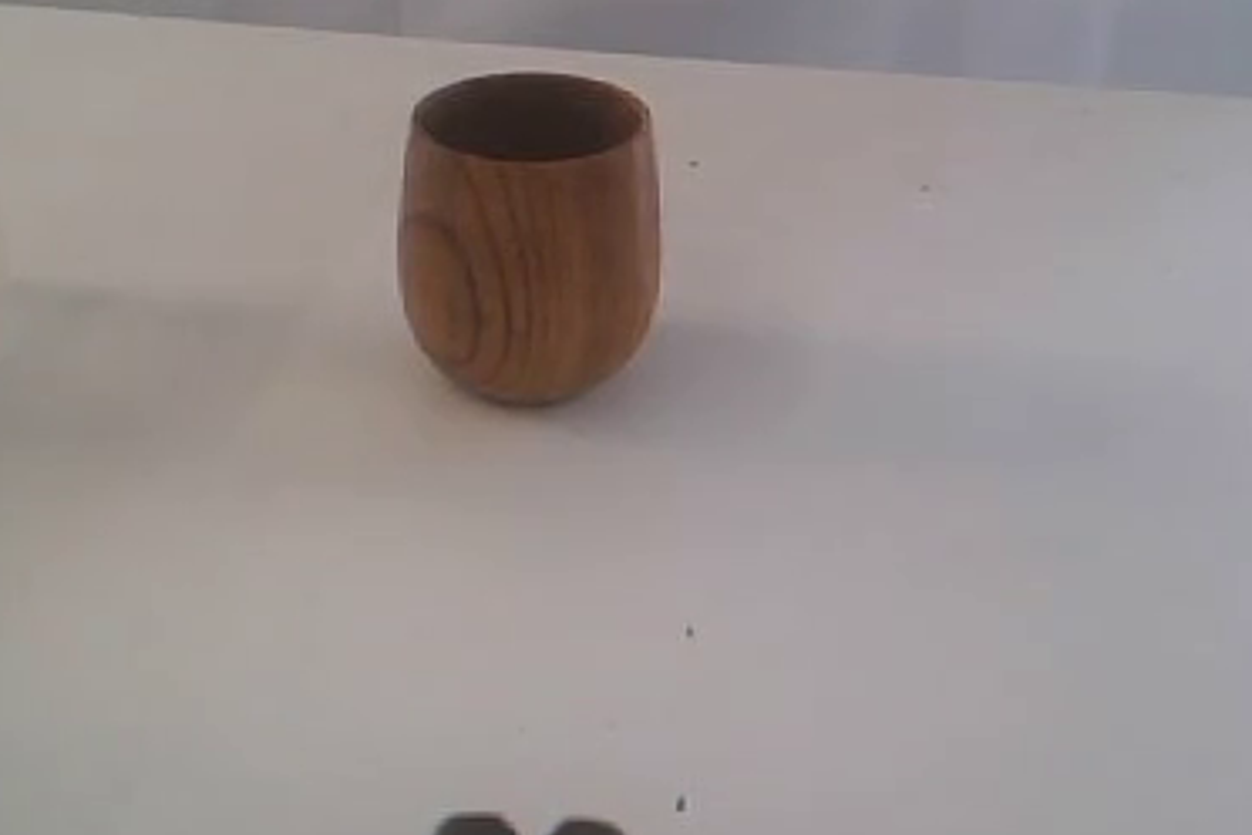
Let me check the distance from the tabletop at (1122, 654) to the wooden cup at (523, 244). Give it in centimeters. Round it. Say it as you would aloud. Twenty centimetres.
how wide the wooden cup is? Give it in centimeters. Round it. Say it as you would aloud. Eight centimetres.
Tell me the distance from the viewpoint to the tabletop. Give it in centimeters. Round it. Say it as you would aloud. Forty-one centimetres.
